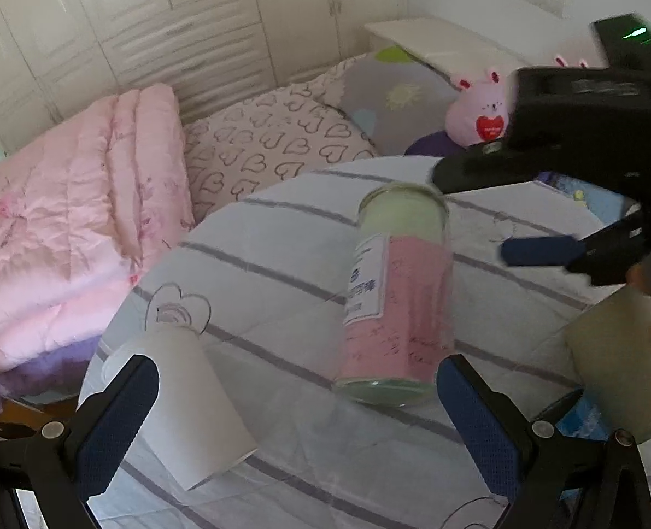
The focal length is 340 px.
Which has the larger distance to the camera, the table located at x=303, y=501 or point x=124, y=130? point x=124, y=130
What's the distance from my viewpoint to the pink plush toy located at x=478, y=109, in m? 0.460
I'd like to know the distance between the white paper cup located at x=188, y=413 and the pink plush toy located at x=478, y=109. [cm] 54.9
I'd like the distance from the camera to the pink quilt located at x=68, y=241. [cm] 57.2
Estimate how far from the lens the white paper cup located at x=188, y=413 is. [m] 0.156
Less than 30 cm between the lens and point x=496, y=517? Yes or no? yes
